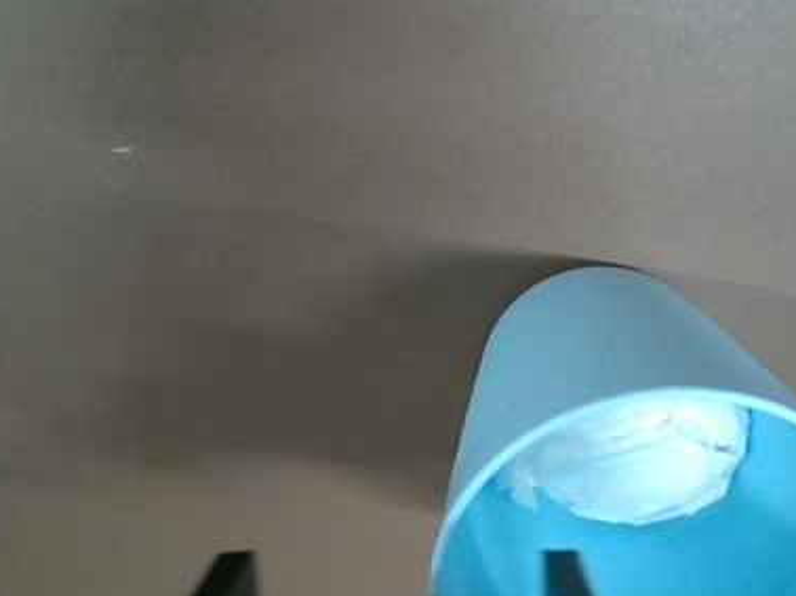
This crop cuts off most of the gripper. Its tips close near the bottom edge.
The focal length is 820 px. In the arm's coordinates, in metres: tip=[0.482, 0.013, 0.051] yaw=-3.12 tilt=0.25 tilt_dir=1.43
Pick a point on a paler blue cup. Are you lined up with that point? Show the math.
Paler blue cup: pixel (778, 578)
Spot straight below the gripper: (419, 436)
Offset right in the image ~ 0.070 m
Offset up in the image ~ 0.010 m (measured parallel to the ground, though from here the point appears below the landing spot)
Image right, in the arm's axes = (cos(yaw), sin(yaw)) = (cos(-3.12), sin(-3.12)) = (-1.000, -0.022)
Image up, in the arm's axes = (-sin(yaw), cos(yaw)) = (0.022, -1.000)
Move = offset right * image right + offset up * image up = 0.070 * (-1.000, -0.022) + 0.010 * (0.022, -1.000) = (-0.070, -0.012) m
Goal = tip + move = (0.482, 0.013) + (-0.070, -0.012) = (0.412, 0.001) m
Length of the move = sqrt((-0.070)**2 + (-0.012)**2) = 0.071 m
Lined up (within 0.02 m)? 0.071 >= 0.02, so no
